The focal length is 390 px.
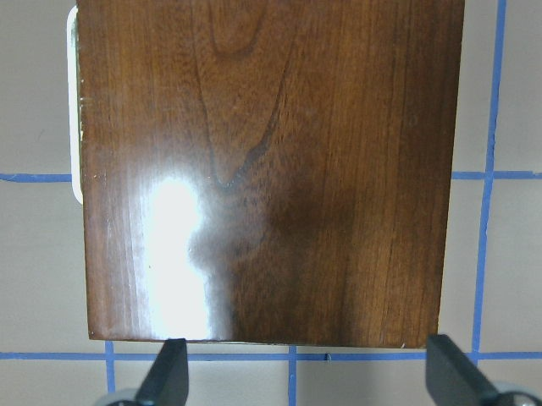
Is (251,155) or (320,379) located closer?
(251,155)

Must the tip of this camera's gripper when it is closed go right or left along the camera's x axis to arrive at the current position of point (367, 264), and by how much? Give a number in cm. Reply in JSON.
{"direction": "right", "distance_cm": 5.6}

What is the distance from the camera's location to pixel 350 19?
26.1 cm

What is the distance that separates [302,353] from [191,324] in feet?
0.884

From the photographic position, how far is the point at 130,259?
0.283 metres

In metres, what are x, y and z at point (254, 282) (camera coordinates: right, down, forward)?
(-0.014, 0.056, 0.286)

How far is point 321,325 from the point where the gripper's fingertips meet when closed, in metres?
0.136

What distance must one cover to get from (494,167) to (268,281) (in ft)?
1.185

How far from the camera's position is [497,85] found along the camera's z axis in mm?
477

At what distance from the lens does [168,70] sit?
0.265 m

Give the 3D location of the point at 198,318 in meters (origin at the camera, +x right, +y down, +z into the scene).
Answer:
(-0.055, 0.084, 0.289)

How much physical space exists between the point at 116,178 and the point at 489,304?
485 mm

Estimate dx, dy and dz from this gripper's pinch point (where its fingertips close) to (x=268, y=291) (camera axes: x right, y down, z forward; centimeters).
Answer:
(-1.6, 0.6, 12.7)

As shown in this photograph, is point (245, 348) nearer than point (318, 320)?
No

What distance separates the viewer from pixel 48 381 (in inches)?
20.55

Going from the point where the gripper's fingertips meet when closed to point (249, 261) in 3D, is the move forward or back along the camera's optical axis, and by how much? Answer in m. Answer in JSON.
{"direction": "forward", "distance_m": 0.124}

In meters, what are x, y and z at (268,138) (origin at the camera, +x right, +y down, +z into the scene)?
(-0.003, -0.046, 0.271)

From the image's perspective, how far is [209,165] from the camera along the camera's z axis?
274mm

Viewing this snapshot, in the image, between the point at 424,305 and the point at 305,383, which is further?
the point at 305,383

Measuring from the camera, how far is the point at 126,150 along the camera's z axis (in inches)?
10.70

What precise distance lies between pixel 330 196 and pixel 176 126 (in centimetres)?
11.8

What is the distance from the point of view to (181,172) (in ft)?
0.900

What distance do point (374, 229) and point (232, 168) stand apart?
0.361 ft

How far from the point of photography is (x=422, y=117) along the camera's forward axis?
0.270 m

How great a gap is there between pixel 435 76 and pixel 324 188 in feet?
0.347

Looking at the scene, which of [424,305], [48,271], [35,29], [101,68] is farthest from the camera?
[48,271]

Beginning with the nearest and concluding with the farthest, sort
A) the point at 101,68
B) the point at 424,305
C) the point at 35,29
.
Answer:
the point at 101,68, the point at 424,305, the point at 35,29
